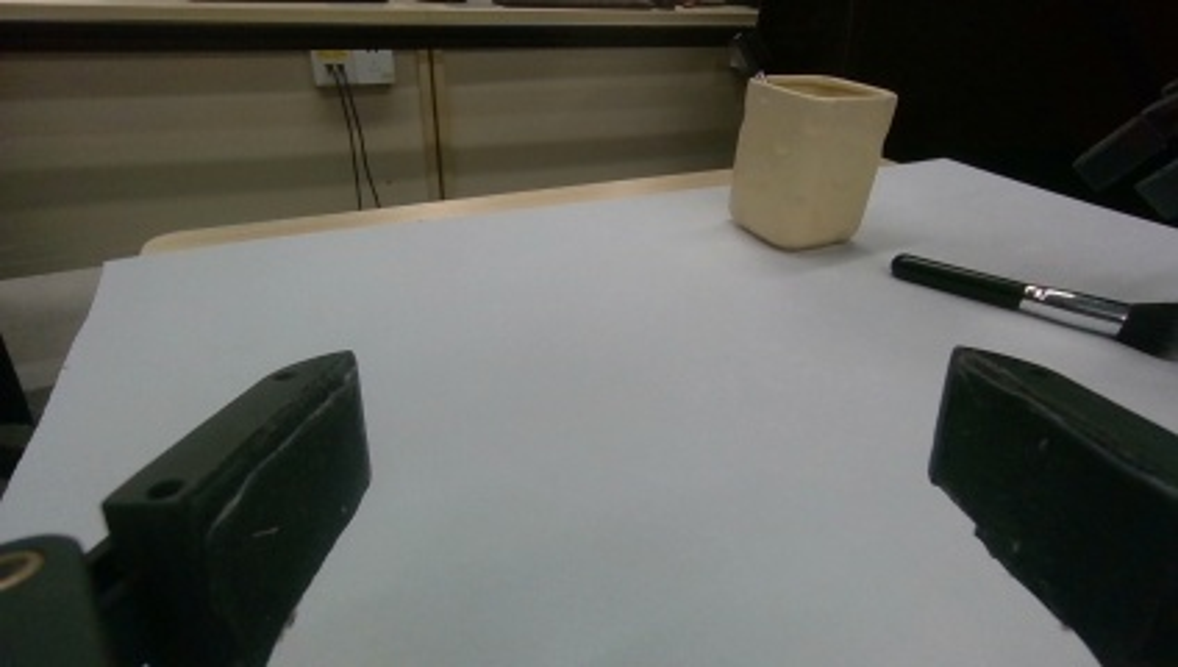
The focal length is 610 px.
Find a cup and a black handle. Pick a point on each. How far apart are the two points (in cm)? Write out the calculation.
Cup: pixel (815, 123), depth ≈ 38.9 cm
Black handle: pixel (996, 290), depth ≈ 37.9 cm
Difference in the image plane ≈ 15.5 cm
Depth difference = 38.9 - 37.9 = 1.0 cm
Distance = √(difference in the image plane² + depth difference²) = √(15.5² + 1.0²) = 15.5 cm
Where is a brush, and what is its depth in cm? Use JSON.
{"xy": [1140, 323], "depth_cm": 33.9}
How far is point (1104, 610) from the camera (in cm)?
6.5
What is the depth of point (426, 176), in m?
1.53
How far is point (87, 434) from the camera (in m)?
0.25
